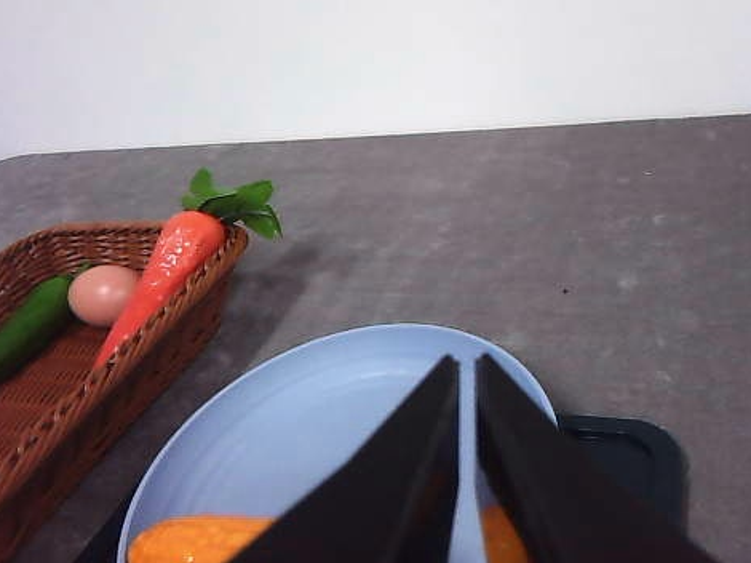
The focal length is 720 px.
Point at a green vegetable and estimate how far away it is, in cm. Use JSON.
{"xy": [3, 338], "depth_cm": 47.0}
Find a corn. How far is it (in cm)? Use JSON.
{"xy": [179, 547], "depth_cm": 29.0}
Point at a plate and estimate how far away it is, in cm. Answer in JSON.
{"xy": [305, 413], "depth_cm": 39.7}
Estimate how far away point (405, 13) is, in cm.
72.1
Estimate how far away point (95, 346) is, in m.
0.492
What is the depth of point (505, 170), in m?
0.660
